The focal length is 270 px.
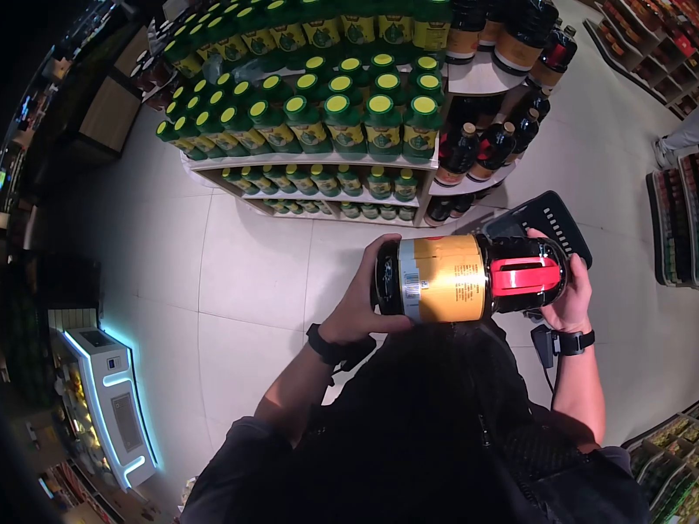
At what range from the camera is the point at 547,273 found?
266 mm

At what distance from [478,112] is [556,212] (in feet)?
1.98

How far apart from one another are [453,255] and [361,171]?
0.64 m

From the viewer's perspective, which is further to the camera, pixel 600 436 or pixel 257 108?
pixel 257 108

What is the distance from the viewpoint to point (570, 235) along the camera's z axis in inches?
34.52

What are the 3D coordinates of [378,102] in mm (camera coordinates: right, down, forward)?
(45, -306, 452)

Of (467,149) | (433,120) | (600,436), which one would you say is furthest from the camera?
(467,149)

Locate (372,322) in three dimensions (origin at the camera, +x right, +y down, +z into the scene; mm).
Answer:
(27, 74, 327)

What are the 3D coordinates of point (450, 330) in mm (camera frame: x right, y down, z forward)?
(165, 113, 416)

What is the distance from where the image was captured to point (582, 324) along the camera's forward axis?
27.7 centimetres

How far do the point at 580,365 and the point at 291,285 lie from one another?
1.43 m

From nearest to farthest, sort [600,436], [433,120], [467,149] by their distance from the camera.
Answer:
[600,436] < [433,120] < [467,149]

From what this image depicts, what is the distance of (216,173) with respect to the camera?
934mm

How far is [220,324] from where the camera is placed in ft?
5.22

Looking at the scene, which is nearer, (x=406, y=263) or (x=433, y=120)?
(x=406, y=263)

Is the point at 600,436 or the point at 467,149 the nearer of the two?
the point at 600,436

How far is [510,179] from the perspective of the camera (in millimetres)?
1354

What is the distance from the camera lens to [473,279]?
0.909 ft

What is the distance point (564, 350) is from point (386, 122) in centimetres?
52.8

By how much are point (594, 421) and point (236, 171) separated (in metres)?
1.21

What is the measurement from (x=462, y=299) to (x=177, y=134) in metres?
0.82

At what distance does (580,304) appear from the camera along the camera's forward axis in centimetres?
26.2

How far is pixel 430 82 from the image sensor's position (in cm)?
44.0
